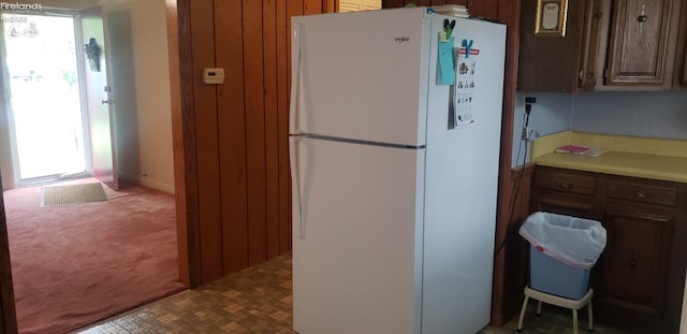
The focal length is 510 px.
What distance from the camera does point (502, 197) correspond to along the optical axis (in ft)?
8.48

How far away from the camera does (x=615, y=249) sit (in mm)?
2633

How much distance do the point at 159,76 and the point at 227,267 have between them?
109 inches

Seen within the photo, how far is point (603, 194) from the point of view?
103 inches

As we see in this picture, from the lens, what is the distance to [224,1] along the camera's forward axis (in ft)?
10.2

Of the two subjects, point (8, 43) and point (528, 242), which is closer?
point (528, 242)

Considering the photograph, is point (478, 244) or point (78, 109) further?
point (78, 109)

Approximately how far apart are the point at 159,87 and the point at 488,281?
4.03 meters

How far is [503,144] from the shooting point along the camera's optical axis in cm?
254

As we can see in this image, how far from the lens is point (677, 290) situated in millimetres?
2477

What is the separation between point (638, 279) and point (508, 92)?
1.17 meters

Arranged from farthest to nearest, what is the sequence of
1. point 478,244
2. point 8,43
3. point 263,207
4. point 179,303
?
point 8,43
point 263,207
point 179,303
point 478,244

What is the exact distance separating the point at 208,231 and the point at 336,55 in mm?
1596

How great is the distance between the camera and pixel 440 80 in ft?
6.57

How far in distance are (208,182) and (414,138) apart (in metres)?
1.66

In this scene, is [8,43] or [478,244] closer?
[478,244]

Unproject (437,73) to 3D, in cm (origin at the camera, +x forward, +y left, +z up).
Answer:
(199, -37, 37)

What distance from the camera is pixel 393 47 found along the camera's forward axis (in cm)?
198

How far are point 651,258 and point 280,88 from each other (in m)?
2.44

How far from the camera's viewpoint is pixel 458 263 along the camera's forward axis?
2355 mm

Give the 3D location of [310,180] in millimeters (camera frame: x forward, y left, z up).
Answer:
(2330, 150, -64)

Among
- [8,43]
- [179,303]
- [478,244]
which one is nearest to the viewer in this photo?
[478,244]

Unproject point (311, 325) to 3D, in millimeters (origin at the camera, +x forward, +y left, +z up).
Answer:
(2486, 155, -776)
